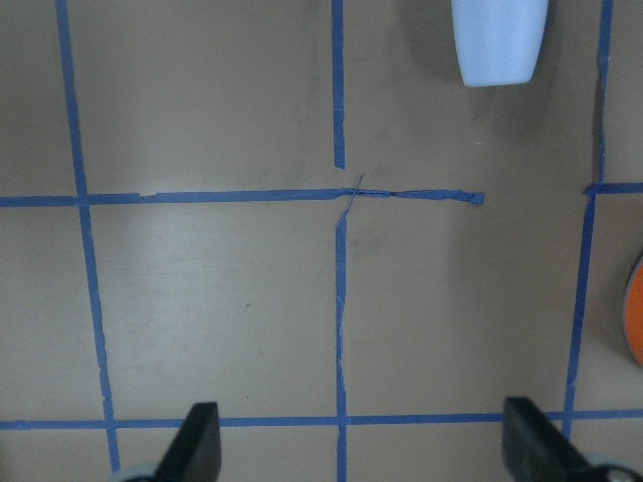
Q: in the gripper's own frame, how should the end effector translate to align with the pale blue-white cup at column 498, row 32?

Right 12.0 cm / up 19.7 cm

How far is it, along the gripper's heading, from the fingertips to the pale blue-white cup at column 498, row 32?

21.7 cm

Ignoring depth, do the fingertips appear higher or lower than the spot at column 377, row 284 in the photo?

Lower

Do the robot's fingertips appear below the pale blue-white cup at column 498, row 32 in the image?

Yes

